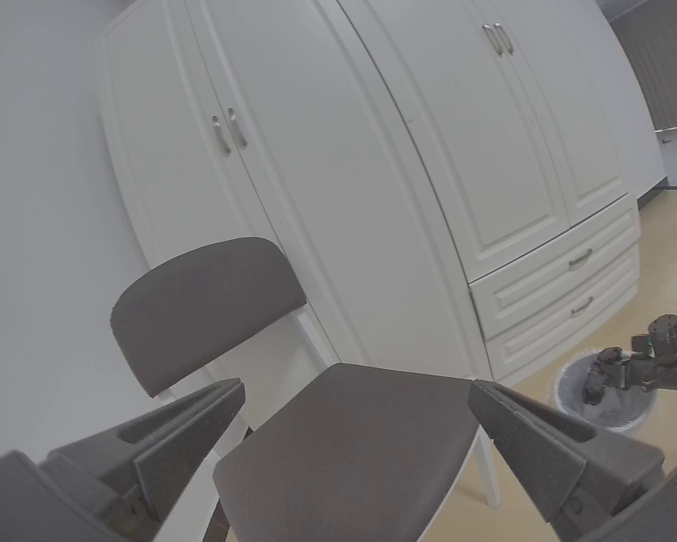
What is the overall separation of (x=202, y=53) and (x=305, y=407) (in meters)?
0.913

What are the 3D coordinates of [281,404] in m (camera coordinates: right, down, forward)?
(-0.179, 0.409, 0.706)

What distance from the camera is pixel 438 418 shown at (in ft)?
0.982

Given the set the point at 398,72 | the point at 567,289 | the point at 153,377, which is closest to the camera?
the point at 153,377

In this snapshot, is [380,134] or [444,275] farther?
[444,275]

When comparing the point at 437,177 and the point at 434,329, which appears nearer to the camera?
the point at 437,177

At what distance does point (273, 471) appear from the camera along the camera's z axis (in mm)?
320

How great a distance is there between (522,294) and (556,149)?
44.4 centimetres

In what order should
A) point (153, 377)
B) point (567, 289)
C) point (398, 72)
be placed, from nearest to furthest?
point (153, 377) → point (398, 72) → point (567, 289)

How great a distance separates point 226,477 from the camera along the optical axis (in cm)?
33.3

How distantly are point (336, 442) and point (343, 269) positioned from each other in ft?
1.256

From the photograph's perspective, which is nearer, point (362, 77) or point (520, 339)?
point (362, 77)

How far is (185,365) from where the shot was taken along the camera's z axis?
396mm

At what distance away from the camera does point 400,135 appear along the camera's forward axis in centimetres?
53.6

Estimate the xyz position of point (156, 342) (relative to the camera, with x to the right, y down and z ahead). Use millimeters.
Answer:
(-320, 127, 375)

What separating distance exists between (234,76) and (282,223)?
41.3 centimetres

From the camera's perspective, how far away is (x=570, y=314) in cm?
62.3

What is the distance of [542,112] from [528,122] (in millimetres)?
72

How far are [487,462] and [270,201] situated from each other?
71.6cm

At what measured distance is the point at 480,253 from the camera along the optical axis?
23.34 inches

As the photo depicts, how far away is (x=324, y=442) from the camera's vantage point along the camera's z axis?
1.135 ft

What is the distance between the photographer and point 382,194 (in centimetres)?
56.9

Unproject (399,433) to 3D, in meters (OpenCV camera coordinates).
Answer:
(0.082, 0.228, 0.305)
